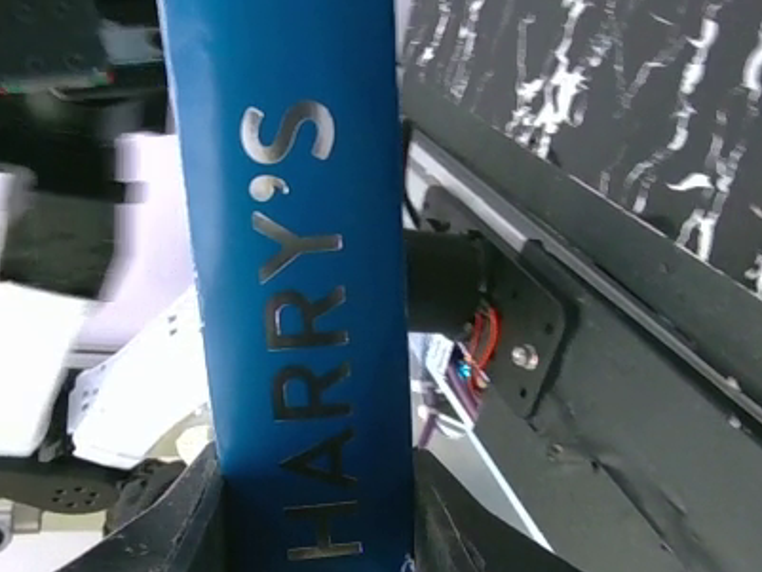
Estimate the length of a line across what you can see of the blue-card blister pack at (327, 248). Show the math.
Physical size ≈ 3.1 cm
Endpoints: (195, 254), (401, 245)
Size in pixels = √((401 - 195)² + (254 - 245)²) = 206 px
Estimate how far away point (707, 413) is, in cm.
29.5
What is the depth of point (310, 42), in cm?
10.3
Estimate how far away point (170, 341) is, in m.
0.459
